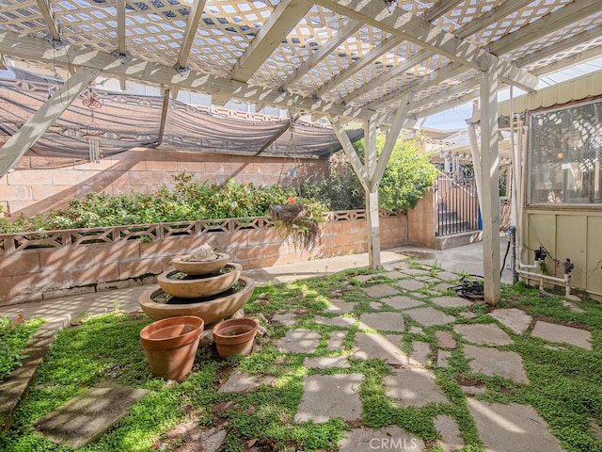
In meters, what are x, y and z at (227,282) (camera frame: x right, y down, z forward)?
(-0.69, 0.52, 2.79)

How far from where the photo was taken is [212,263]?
2.80m

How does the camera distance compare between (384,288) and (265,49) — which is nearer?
(265,49)

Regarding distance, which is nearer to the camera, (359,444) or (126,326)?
(359,444)

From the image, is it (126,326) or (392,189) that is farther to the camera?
(392,189)

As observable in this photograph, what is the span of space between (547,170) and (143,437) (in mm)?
4701

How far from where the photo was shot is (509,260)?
5.11 m

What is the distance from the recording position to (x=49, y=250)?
4.03 metres

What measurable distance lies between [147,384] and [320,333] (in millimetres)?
1430

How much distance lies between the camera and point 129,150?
557 cm

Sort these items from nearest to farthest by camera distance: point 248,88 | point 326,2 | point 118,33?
1. point 326,2
2. point 118,33
3. point 248,88

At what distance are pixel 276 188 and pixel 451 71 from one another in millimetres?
3967

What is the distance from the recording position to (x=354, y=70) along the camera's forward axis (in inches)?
133

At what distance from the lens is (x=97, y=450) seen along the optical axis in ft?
4.89

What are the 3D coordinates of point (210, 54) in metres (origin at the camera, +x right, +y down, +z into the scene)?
(-0.92, -1.73, 3.03)

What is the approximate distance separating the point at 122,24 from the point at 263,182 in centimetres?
469

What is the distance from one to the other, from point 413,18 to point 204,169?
4.96m

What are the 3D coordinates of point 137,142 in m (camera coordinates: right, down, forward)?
(-2.85, -1.45, 5.23)

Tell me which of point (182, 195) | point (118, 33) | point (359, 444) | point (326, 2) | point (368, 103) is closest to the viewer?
point (359, 444)

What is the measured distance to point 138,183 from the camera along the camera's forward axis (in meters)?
5.81

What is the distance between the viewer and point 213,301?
8.50ft

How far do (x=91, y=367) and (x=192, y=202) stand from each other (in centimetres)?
357

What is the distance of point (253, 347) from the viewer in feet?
8.37
